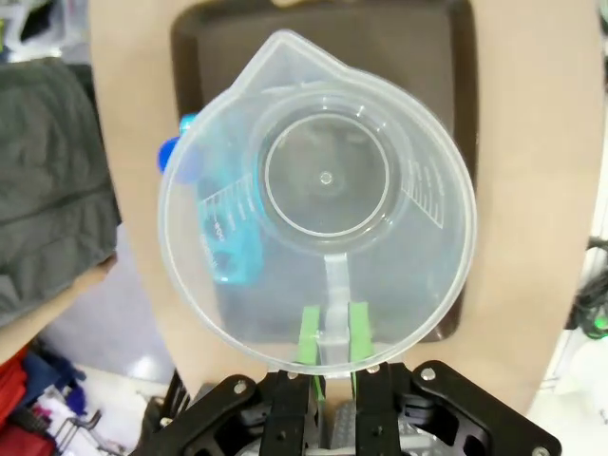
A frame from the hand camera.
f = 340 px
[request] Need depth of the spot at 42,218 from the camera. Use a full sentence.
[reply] By my estimate, the spot at 42,218 is 368 mm from the camera.
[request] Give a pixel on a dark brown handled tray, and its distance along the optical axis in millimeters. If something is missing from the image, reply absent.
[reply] 446,57, 281 mm
